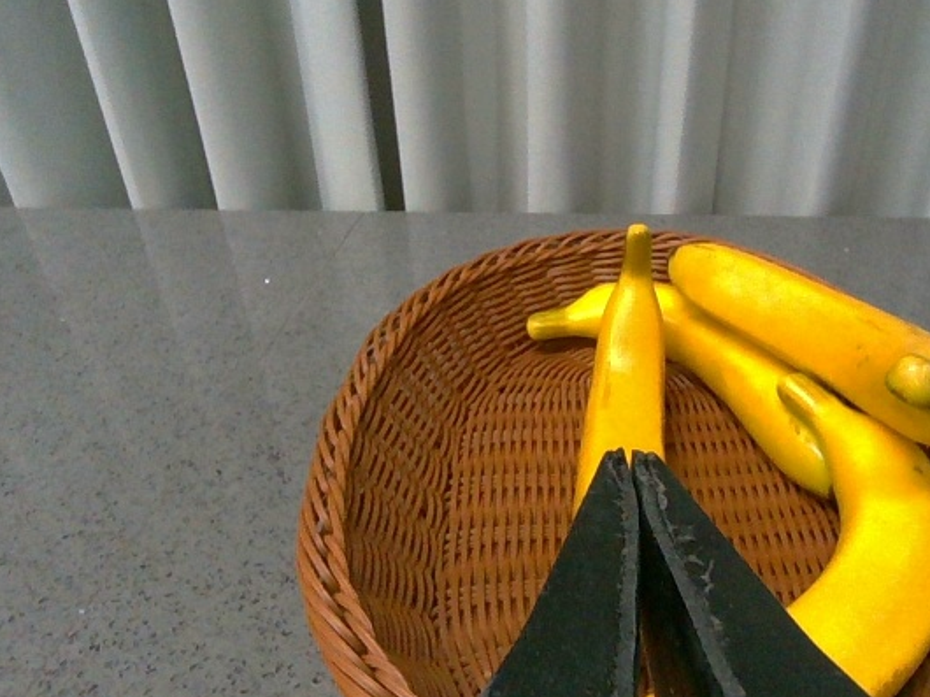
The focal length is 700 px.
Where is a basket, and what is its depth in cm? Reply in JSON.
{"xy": [436, 504], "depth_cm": 30.5}
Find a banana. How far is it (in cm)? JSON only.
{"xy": [901, 373], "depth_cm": 21.2}
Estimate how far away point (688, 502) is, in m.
0.08
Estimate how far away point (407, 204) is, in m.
0.65
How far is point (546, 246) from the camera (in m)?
0.41
